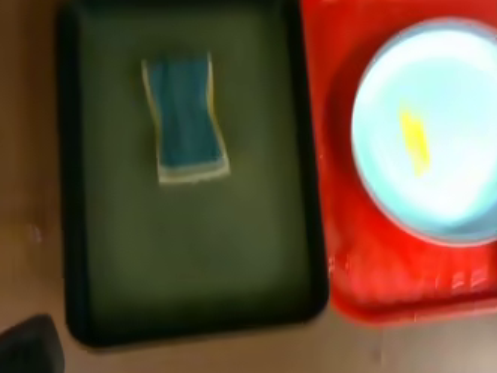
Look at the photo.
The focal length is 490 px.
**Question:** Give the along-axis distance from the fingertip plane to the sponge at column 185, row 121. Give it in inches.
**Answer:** 11.2

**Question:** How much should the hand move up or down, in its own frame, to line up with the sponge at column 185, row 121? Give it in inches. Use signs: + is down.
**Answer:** 2.5

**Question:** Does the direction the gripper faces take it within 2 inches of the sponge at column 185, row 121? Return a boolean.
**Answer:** False

